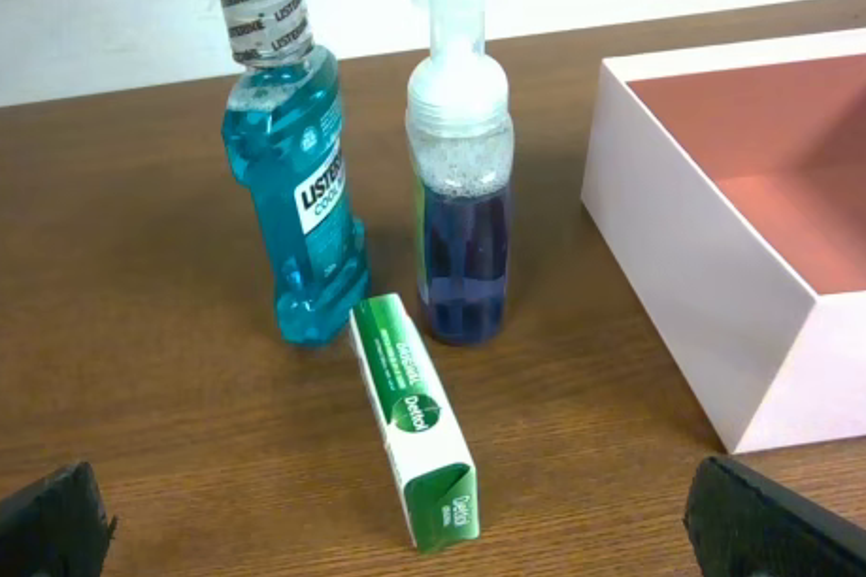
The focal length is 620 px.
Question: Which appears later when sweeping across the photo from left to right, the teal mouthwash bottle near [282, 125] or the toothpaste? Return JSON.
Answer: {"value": "the toothpaste"}

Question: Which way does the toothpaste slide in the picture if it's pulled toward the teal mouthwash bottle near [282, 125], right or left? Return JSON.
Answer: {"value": "left"}

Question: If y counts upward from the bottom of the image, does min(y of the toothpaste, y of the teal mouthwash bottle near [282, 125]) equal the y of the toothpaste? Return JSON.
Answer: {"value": "yes"}

